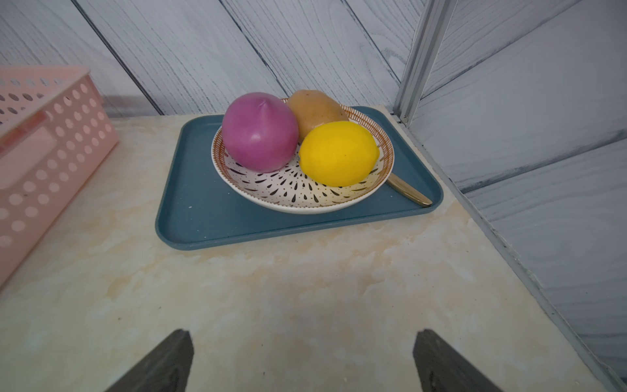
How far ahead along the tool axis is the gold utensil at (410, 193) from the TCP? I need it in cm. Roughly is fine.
The gold utensil at (410, 193) is 16 centimeters ahead.
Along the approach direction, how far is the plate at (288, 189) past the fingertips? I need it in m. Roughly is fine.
0.15 meters along the approach axis.
